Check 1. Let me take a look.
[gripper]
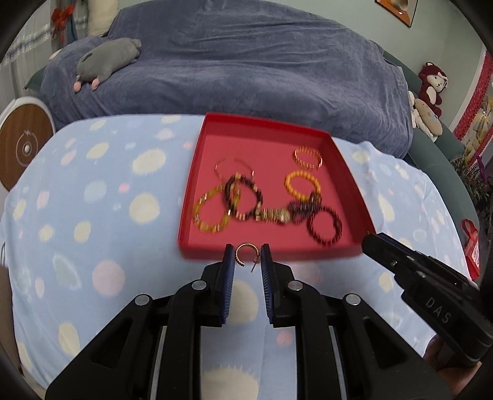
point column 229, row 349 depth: 15 centimeters
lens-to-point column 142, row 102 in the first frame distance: 66 centimeters
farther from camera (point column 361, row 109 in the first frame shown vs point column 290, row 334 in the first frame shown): point column 361, row 109 in the first frame shown
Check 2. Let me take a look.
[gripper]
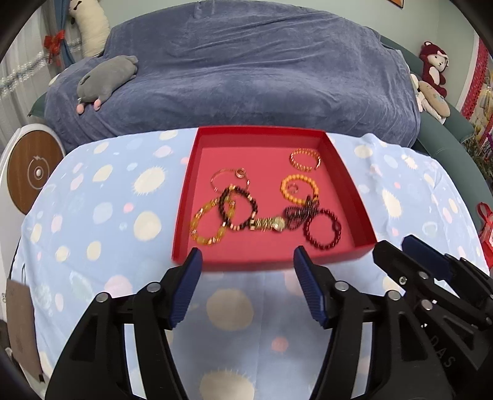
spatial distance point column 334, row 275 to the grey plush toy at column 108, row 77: 121 centimeters
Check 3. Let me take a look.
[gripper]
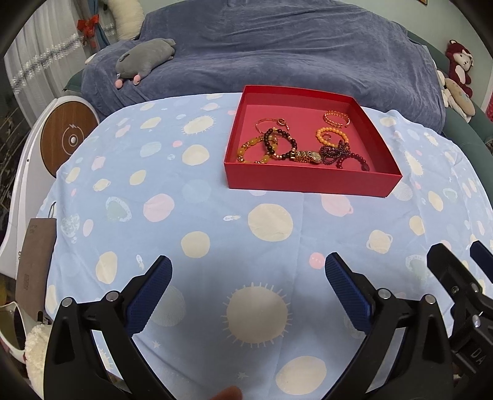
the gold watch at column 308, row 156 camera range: 27 centimeters
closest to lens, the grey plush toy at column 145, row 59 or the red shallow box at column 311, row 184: the red shallow box
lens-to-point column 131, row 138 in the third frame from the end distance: 31 centimeters
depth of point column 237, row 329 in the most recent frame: 16 centimeters
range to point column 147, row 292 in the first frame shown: 17 centimeters
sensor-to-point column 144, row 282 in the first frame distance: 18 centimeters
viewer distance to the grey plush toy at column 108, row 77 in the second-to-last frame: 64 centimeters
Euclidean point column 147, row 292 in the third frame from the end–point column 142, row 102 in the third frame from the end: 80 centimeters
